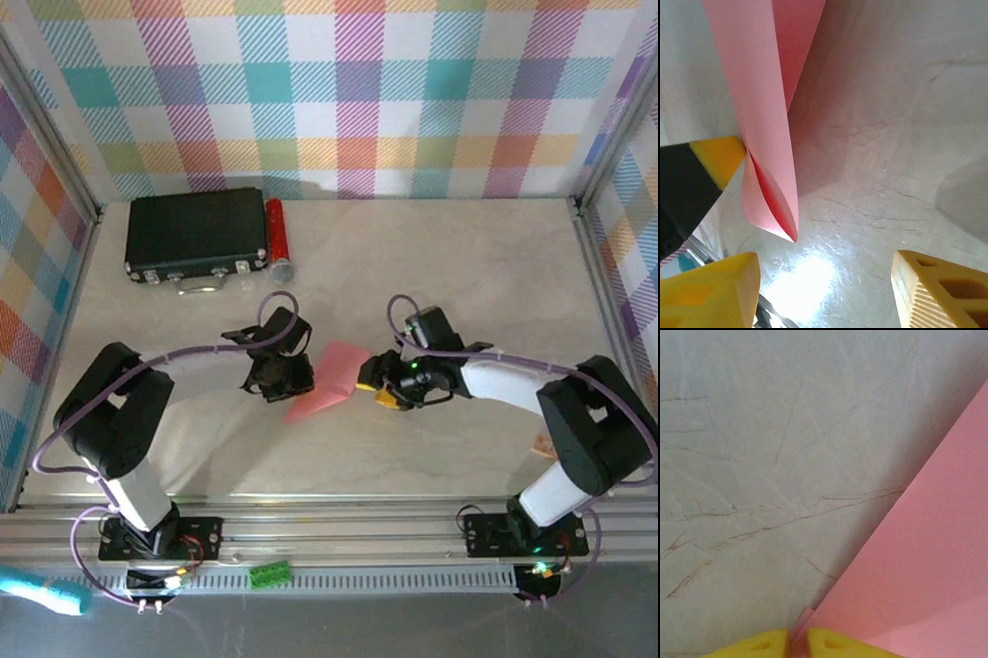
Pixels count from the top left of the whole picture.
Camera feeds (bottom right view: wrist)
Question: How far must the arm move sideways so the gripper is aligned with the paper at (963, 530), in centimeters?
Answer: 5.1 centimeters to the right

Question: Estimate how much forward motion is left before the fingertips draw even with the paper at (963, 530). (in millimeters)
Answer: 20 millimeters

